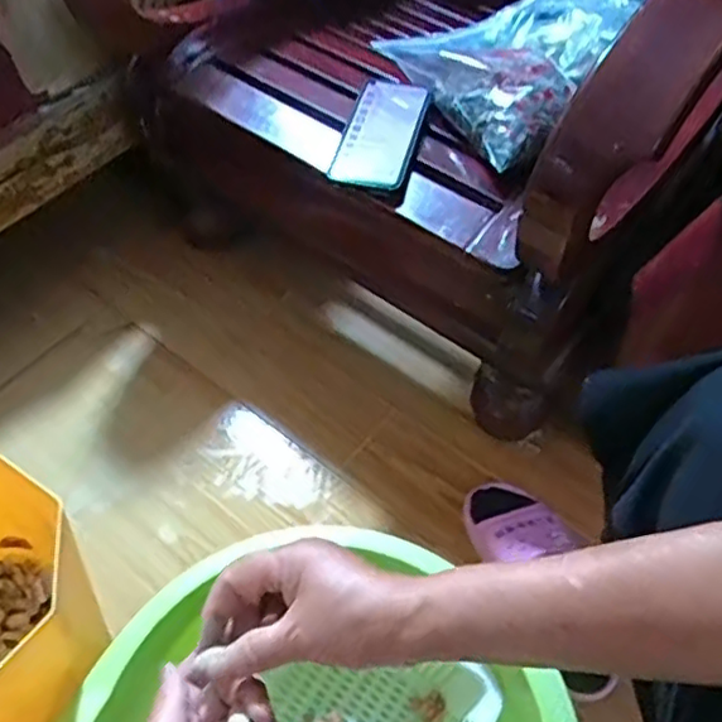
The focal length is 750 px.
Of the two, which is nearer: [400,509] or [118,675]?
[118,675]

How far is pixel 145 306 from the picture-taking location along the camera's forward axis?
3.438 ft

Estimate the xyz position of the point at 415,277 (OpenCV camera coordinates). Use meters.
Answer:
(0.060, -0.092, 0.820)

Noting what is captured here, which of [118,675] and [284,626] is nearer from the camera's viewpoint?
[284,626]

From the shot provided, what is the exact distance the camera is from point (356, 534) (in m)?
0.675

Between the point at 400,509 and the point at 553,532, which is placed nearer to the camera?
the point at 553,532

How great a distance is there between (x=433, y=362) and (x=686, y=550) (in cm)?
66.7

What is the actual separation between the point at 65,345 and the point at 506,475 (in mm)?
621

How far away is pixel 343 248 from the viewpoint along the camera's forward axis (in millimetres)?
875

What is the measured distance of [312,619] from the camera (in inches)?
15.91

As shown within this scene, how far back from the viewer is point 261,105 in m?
0.835

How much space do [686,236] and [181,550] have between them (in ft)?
2.013

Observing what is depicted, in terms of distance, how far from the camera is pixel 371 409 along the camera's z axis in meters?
0.960

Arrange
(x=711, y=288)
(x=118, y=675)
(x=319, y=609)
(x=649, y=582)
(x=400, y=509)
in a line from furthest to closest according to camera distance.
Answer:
(x=400, y=509) → (x=711, y=288) → (x=118, y=675) → (x=319, y=609) → (x=649, y=582)

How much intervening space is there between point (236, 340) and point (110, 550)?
324mm

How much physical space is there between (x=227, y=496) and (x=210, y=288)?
1.043 ft

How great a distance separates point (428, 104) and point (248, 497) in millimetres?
488

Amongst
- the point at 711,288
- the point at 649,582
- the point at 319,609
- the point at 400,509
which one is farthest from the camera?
the point at 400,509

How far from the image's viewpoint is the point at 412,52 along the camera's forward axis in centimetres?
84.6

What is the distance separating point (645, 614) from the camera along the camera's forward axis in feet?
1.170

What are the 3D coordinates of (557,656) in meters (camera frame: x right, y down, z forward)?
(0.099, 0.149, 0.378)

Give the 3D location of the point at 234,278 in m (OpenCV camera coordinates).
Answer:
(-0.179, -0.117, 1.059)

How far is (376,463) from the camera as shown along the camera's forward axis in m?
0.908
